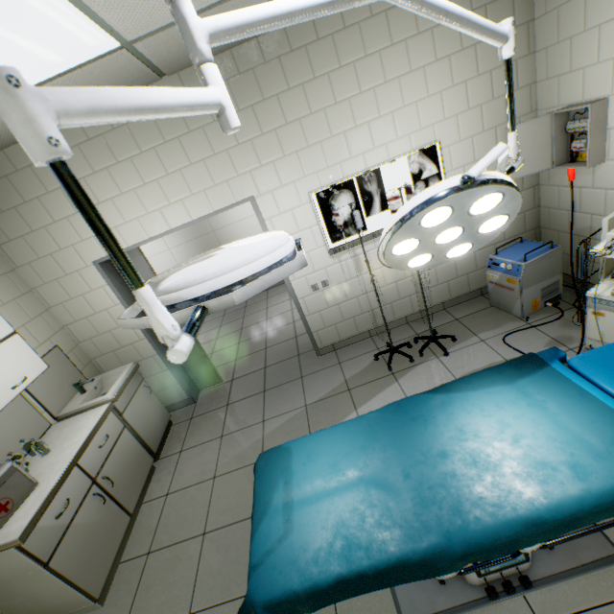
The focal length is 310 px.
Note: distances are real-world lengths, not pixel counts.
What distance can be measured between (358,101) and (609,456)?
10.3 ft

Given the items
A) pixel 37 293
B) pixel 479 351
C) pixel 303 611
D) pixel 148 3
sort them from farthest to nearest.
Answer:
pixel 37 293, pixel 479 351, pixel 148 3, pixel 303 611

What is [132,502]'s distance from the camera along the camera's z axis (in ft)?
9.34

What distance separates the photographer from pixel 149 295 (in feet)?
2.11

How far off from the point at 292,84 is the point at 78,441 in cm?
364

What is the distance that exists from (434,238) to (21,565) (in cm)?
318

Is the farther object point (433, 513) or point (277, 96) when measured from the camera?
point (277, 96)

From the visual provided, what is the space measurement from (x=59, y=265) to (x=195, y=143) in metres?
1.94

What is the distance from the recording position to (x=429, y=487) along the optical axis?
4.43 feet

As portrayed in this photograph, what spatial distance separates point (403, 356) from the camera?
347 centimetres

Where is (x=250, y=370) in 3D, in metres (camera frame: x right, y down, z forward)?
(-0.79, 0.90, 4.34)

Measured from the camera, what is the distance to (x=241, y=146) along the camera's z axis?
9.76 feet

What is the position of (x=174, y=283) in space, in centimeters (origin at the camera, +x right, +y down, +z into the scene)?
(-41, -7, 94)

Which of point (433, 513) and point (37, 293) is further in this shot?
point (37, 293)

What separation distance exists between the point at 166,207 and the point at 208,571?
10.4 ft

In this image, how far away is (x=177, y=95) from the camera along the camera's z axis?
749 millimetres

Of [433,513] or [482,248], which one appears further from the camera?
[482,248]

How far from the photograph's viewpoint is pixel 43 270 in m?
3.25

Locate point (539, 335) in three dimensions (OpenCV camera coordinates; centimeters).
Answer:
(230, 28, 303)

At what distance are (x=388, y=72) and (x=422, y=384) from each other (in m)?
2.97

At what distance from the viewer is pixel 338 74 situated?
2.82m

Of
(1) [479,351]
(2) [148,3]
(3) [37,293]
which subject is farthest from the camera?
(3) [37,293]

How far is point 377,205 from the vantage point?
325cm
